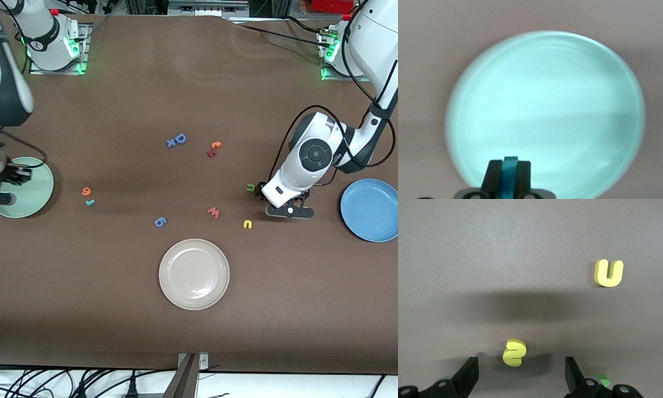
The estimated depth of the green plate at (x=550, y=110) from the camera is 31 cm.
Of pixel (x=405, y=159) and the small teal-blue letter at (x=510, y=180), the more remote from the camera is pixel (x=405, y=159).
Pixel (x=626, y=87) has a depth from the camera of 30 cm.
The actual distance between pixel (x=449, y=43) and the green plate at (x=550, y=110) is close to 13 cm.
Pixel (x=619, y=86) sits 30 cm from the camera.
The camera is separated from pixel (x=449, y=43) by 27 cm.
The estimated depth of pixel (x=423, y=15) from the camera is 26 cm.
